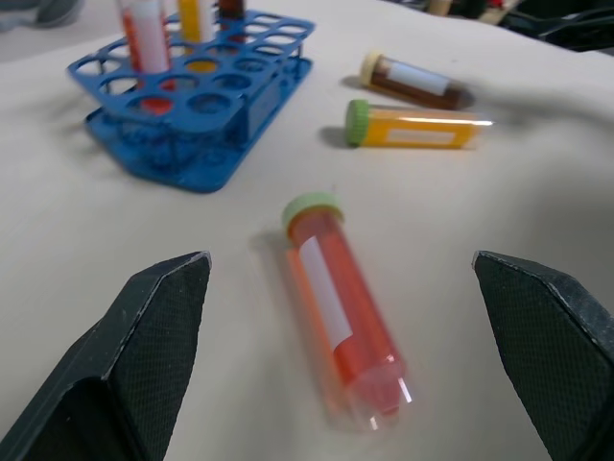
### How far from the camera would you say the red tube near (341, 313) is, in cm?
15.6 cm.

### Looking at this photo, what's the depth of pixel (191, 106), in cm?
24.6 cm.

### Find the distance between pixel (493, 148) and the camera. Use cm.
31.2 cm.

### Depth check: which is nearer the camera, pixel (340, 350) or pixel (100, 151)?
Pixel (340, 350).

